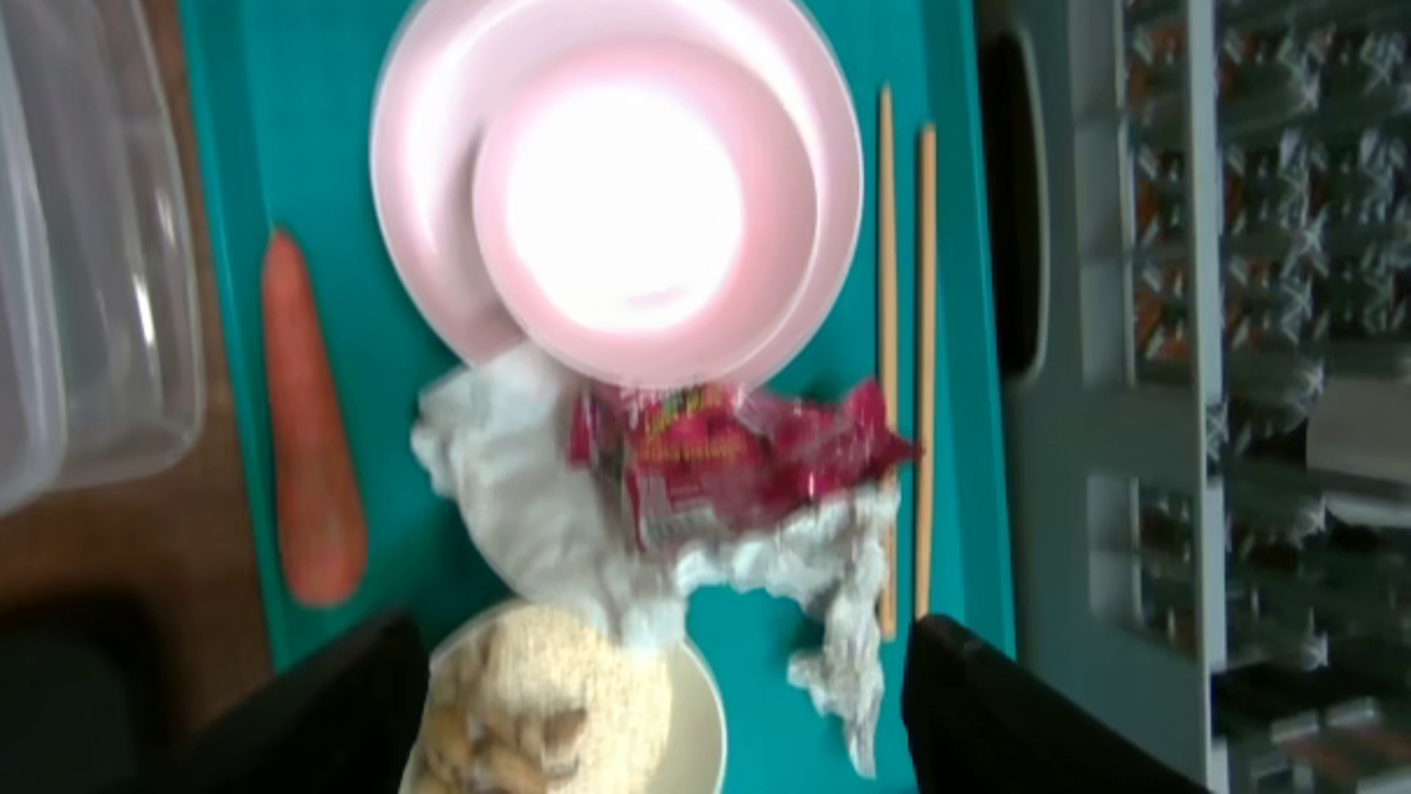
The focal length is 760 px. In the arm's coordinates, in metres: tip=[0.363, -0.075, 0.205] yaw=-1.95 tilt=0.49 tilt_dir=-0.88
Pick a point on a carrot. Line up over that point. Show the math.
Carrot: at (322, 522)
Spot straight below the gripper: (541, 461)
Error right in the picture ≈ -0.072 m
Error up in the picture ≈ -0.021 m
Picture right, in the arm's axes = (cos(yaw), sin(yaw)) = (cos(-1.95), sin(-1.95)) = (-0.370, -0.929)
Picture up, in the arm's axes = (-sin(yaw), cos(yaw)) = (0.929, -0.370)
Move = error right × picture right + error up × picture up = -0.072 × (-0.370, -0.929) + (-0.021) × (0.929, -0.370) = (0.007, 0.075) m
Goal = tip + move = (0.363, -0.075) + (0.007, 0.075) = (0.370, 0.000) m
Length of the move = √(0.007² + 0.075²) = 0.075 m
Lined up to begin with (within 0.02 m)? 0.075 ≥ 0.02, so no
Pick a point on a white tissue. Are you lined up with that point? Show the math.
White tissue: at (497, 410)
Spot straight below the gripper: (541, 461)
Error right in the picture ≈ -0.014 m
Error up in the picture ≈ 0.017 m
Picture right, in the arm's axes = (cos(yaw), sin(yaw)) = (cos(-1.95), sin(-1.95)) = (-0.370, -0.929)
Picture up, in the arm's axes = (-sin(yaw), cos(yaw)) = (0.929, -0.370)
Move = error right × picture right + error up × picture up = -0.014 × (-0.370, -0.929) + 0.017 × (0.929, -0.370) = (0.021, 0.007) m
Goal = tip + move = (0.363, -0.075) + (0.021, 0.007) = (0.384, -0.068) m
Length of the move = √(0.021² + 0.007²) = 0.022 m
Lined up (within 0.02 m)? 0.022 ≥ 0.02, so no
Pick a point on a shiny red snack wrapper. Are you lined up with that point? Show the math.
Shiny red snack wrapper: at (720, 455)
Spot straight below the gripper: (541, 461)
Error right in the picture ≈ 0.068 m
Error up in the picture ≈ 0.000 m
Picture right, in the arm's axes = (cos(yaw), sin(yaw)) = (cos(-1.95), sin(-1.95)) = (-0.370, -0.929)
Picture up, in the arm's axes = (-sin(yaw), cos(yaw)) = (0.929, -0.370)
Move = error right × picture right + error up × picture up = 0.068 × (-0.370, -0.929) + 0.000 × (0.929, -0.370) = (-0.025, -0.063) m
Goal = tip + move = (0.363, -0.075) + (-0.025, -0.063) = (0.338, -0.138) m
Length of the move = √((-0.025)² + (-0.063)²) = 0.068 m
Lined up (within 0.02 m)? 0.068 ≥ 0.02, so no
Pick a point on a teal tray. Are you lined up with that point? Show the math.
Teal tray: at (289, 17)
Spot straight below the gripper: (541, 461)
Error right in the picture ≈ -0.087 m
Error up in the picture ≈ 0.156 m
Picture right, in the arm's axes = (cos(yaw), sin(yaw)) = (cos(-1.95), sin(-1.95)) = (-0.370, -0.929)
Picture up, in the arm's axes = (-sin(yaw), cos(yaw)) = (0.929, -0.370)
Move = error right × picture right + error up × picture up = -0.087 × (-0.370, -0.929) + 0.156 × (0.929, -0.370) = (0.177, 0.023) m
Goal = tip + move = (0.363, -0.075) + (0.177, 0.023) = (0.540, -0.052) m
Length of the move = √(0.177² + 0.023²) = 0.178 m
Lined up (within 0.02 m)? 0.178 ≥ 0.02, so no
